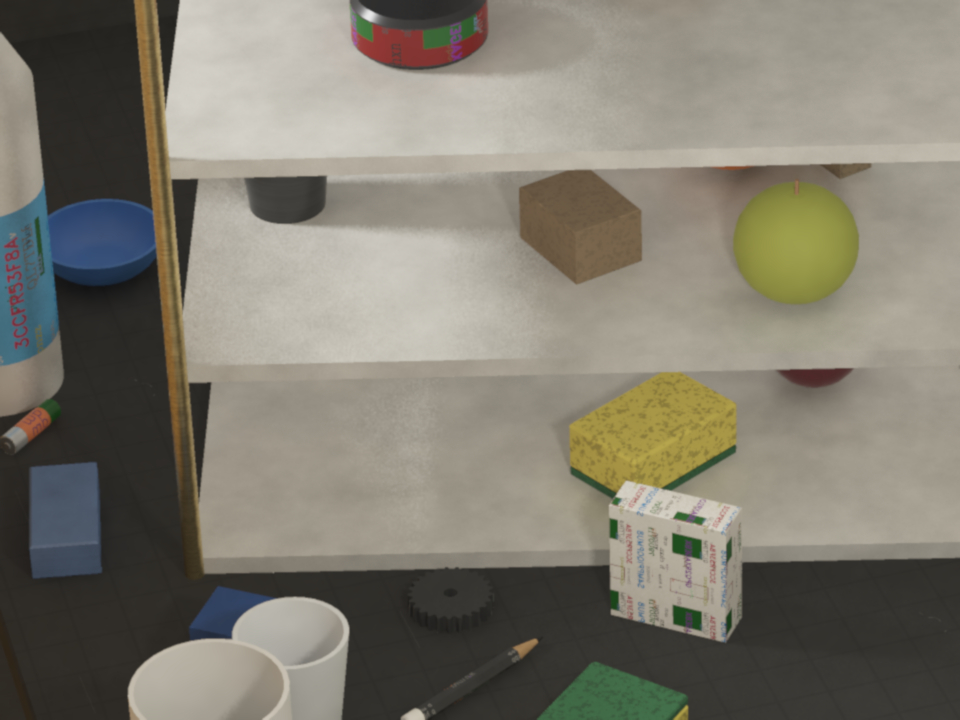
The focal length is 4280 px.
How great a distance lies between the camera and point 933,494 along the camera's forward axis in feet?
8.97

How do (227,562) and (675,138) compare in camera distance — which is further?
(227,562)

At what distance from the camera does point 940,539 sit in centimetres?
269.4

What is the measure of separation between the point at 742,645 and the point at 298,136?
41.7cm

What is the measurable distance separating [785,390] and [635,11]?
0.31 metres

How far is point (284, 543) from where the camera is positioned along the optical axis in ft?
8.90

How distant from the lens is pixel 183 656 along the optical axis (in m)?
2.47

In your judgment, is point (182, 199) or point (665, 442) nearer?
point (665, 442)

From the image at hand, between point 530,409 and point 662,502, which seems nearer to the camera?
point 662,502

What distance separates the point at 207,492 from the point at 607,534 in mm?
263

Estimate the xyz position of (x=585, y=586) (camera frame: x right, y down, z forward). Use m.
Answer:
(0.066, 0.142, 2.685)

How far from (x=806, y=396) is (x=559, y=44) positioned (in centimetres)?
33.6

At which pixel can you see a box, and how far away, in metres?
(580, 224), 2.665 metres

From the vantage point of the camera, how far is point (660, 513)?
2.60 metres

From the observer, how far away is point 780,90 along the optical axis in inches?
101.65

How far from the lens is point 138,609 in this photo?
8.794 ft

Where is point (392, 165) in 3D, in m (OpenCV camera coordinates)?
(-0.052, -0.115, 2.537)

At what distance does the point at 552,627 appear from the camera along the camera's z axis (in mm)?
2652
